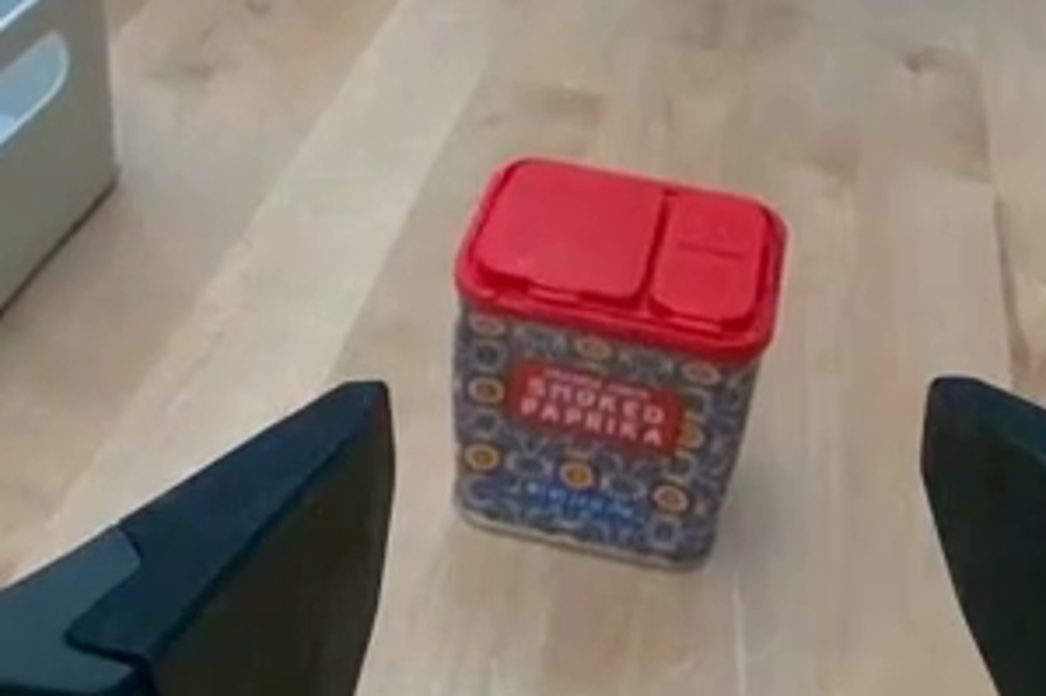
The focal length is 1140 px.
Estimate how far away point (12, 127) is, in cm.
30.7
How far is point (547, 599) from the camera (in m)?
0.26
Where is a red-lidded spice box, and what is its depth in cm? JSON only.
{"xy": [613, 267], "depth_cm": 22.9}
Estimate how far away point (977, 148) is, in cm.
41.0
